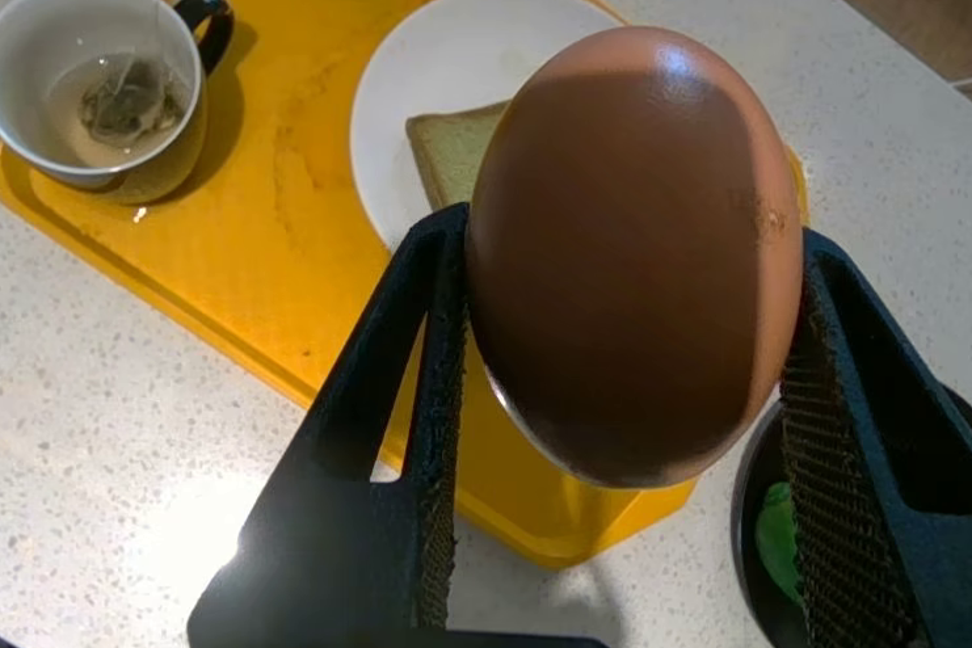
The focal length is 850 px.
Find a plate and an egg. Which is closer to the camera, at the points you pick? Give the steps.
Plate: at (465, 50), depth: about 49.0 cm
Egg: at (634, 211), depth: about 9.1 cm
Comparison: 9.1 < 49.0
Closer to the camera: egg
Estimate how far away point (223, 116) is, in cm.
46.3
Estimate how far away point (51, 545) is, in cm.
41.3
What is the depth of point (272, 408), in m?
0.449
